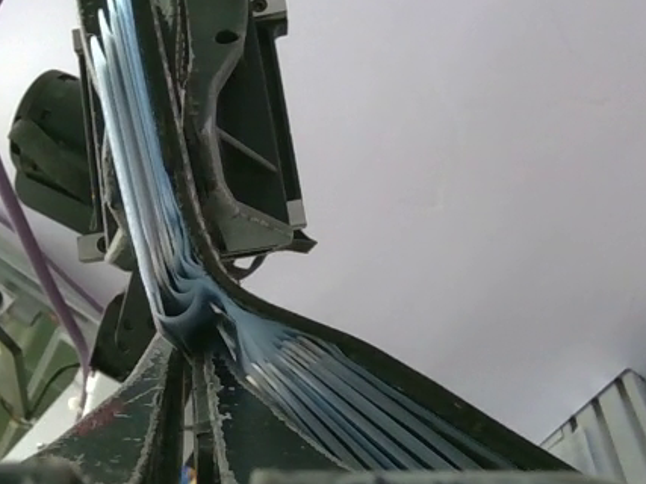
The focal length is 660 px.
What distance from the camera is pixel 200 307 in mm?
133

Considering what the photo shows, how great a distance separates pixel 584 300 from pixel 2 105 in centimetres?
61.4

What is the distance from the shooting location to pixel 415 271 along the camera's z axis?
659 mm

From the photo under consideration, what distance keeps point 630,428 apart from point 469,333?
153 millimetres

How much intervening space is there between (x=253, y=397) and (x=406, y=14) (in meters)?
0.523

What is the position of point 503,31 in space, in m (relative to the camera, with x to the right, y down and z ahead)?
(0.143, -0.171, 0.564)

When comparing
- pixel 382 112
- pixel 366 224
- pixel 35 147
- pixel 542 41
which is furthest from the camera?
pixel 366 224

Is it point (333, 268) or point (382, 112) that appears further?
point (333, 268)

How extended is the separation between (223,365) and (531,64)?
20.47 inches

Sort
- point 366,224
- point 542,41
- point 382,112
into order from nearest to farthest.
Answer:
point 542,41 < point 382,112 < point 366,224

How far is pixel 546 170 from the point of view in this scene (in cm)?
60.2

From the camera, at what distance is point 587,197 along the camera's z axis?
605 millimetres

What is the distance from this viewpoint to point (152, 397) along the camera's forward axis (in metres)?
0.096

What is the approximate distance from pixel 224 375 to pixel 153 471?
0.130 ft

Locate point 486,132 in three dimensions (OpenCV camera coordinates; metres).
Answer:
(0.138, -0.095, 0.598)

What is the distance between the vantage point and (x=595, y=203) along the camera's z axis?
607 mm

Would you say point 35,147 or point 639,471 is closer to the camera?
point 35,147

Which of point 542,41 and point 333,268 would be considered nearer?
point 542,41

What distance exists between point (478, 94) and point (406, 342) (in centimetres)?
25.5

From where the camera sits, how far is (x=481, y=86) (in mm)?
583

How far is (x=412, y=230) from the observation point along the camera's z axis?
64.4 cm

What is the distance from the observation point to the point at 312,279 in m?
0.682

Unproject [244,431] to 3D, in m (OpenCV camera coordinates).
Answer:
(-0.010, 0.025, 0.085)
